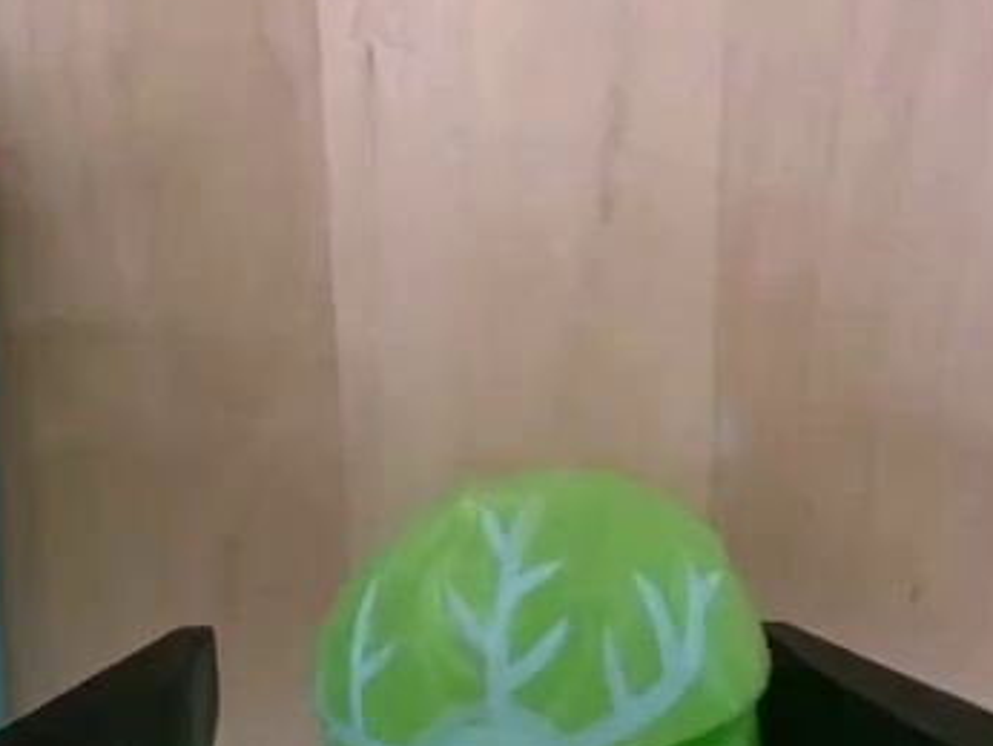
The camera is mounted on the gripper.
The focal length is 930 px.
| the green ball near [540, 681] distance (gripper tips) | 1 in. |
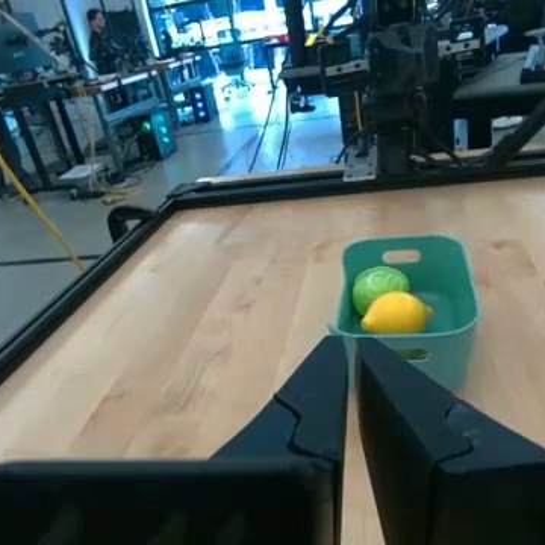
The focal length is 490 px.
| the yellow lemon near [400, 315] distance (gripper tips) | 11 in. |
